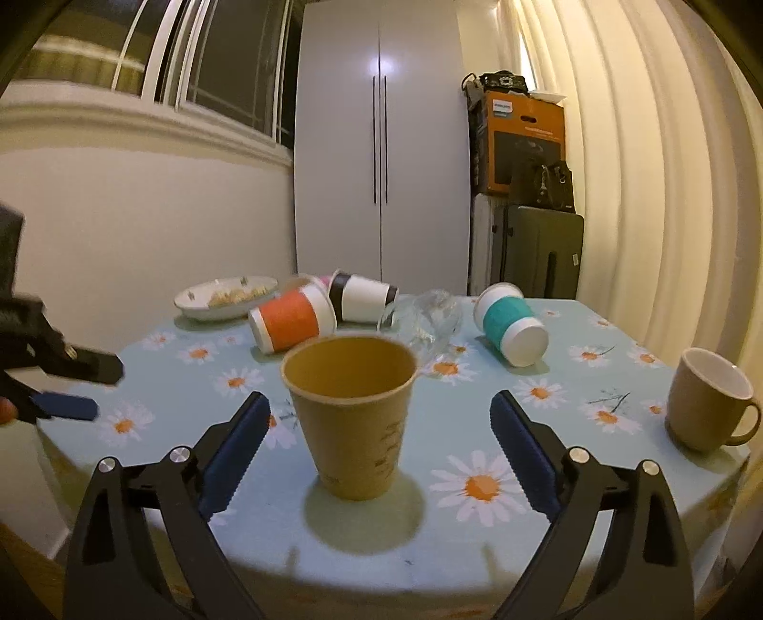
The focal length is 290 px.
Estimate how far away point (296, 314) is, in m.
0.327
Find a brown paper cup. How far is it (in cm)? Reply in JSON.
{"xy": [351, 386], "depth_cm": 17.6}
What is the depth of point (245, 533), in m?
0.120
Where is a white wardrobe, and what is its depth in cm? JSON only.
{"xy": [382, 126], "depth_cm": 138.2}
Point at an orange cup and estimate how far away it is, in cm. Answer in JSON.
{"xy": [300, 315], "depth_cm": 32.8}
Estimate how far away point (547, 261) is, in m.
1.065
